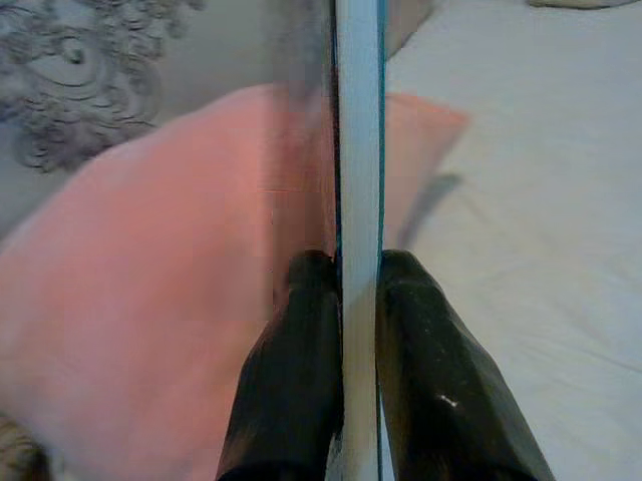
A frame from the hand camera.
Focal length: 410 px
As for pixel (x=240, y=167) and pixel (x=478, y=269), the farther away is pixel (x=478, y=269).
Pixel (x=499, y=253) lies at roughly 14.4 inches from the camera.
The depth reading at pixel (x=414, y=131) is 12.9 inches.
